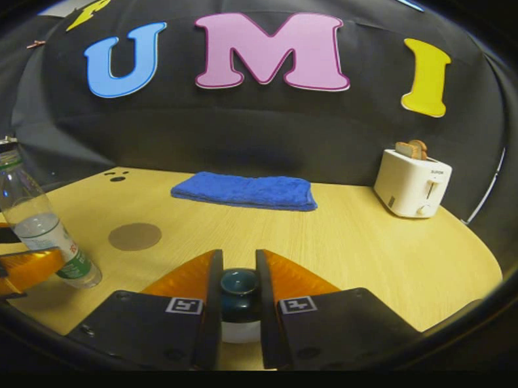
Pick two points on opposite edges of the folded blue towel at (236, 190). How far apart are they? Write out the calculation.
Actual size ≈ 33.5 cm
Edges: (175, 186), (311, 195)
Size in the image = √((311 − 175)² + (195 − 186)²) = 136 px
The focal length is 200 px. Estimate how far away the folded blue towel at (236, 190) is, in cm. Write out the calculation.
Distance = focal length × actual size ÷ size in the image = 200 × 33.5 ÷ 136 = 49.3 cm
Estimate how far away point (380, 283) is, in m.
0.19
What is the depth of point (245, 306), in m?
0.09
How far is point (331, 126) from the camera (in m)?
0.44
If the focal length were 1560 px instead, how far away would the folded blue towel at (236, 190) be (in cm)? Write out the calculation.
Distance = focal length × actual size ÷ size in the image = 1560 × 33.5 ÷ 136 = 384.3 cm
